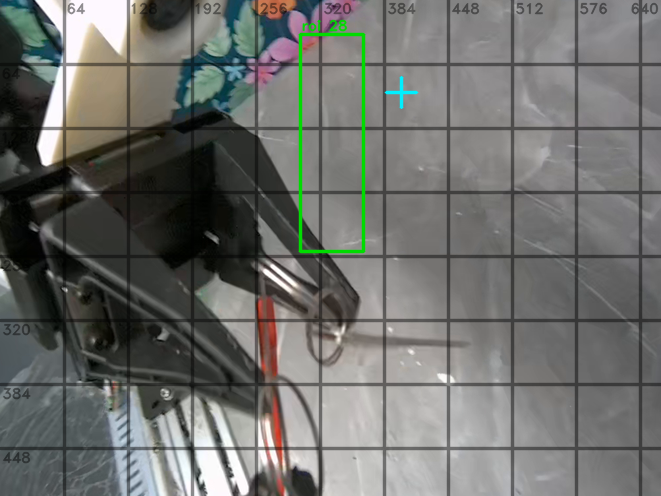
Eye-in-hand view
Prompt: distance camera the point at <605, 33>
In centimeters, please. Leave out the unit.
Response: 49.4

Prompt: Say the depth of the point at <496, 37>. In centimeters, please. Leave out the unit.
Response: 54.5

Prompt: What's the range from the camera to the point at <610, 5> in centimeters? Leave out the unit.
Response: 51.0

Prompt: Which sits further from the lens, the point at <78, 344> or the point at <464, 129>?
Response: point at <464, 129>

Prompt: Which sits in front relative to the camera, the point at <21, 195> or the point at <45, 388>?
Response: point at <21, 195>

